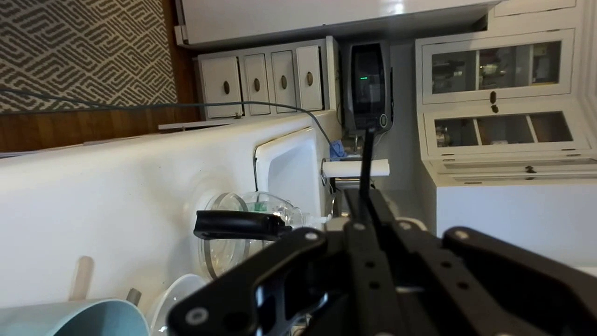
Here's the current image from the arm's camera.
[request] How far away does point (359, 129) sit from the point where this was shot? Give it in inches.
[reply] 86.3 in.
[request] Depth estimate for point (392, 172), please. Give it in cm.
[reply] 240.0 cm.
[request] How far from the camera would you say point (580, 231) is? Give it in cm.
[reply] 129.2 cm.
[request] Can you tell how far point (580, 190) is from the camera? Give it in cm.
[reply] 125.9 cm.
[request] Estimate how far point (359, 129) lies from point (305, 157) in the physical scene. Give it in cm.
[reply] 104.1 cm.
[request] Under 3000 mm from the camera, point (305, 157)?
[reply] Yes.
